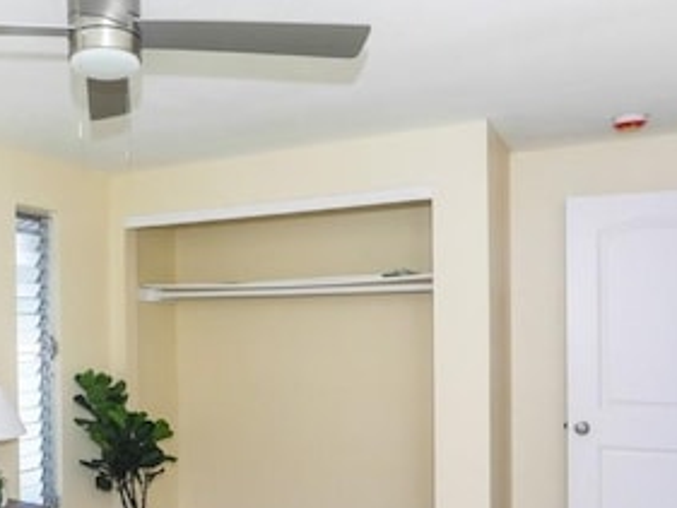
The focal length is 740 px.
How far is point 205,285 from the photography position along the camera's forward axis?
15.8ft

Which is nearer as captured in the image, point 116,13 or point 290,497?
point 116,13

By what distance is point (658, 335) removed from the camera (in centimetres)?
402

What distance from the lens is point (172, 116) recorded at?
3342 mm

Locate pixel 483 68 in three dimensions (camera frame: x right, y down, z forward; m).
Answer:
(0.50, -0.67, 3.01)

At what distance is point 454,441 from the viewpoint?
367 cm

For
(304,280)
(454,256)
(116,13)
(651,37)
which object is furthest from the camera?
(304,280)

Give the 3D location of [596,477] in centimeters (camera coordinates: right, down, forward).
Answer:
(127, 116, 400)

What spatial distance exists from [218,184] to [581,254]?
193 centimetres

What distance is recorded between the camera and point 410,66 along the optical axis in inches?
115

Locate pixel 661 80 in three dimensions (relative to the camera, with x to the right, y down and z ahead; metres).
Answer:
(1.21, -0.65, 3.31)

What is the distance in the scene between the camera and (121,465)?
3.88m

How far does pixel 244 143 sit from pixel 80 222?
3.64ft

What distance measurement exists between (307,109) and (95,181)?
1618 millimetres

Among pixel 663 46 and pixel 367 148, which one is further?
pixel 367 148

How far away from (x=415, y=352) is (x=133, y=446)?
5.76ft

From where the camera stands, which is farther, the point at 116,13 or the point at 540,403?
the point at 540,403

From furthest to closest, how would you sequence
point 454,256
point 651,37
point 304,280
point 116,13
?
point 304,280
point 454,256
point 651,37
point 116,13

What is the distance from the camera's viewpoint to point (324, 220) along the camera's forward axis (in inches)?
190

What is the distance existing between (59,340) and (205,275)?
140 cm

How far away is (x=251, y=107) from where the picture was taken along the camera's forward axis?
10.8 ft

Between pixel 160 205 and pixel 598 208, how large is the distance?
2.33 m

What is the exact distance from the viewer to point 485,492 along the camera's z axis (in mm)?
3606
